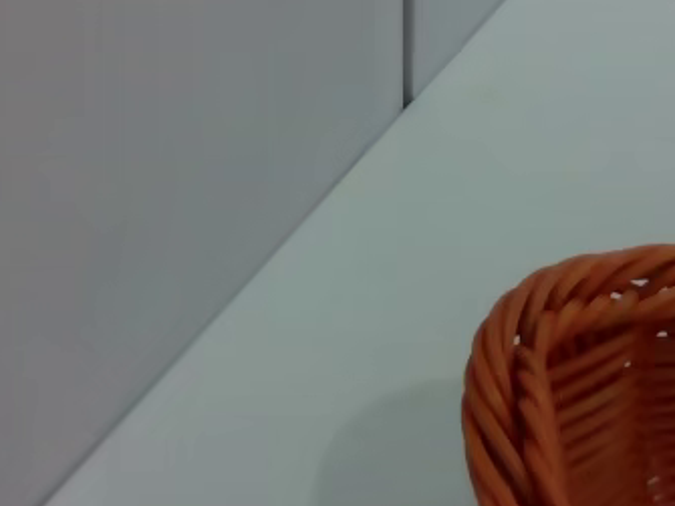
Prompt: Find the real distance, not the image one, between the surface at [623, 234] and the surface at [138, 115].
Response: about 179mm

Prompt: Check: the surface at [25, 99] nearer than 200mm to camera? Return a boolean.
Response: false

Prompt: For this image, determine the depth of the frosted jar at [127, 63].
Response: no frosted jar in view

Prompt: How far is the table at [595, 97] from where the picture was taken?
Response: about 438mm

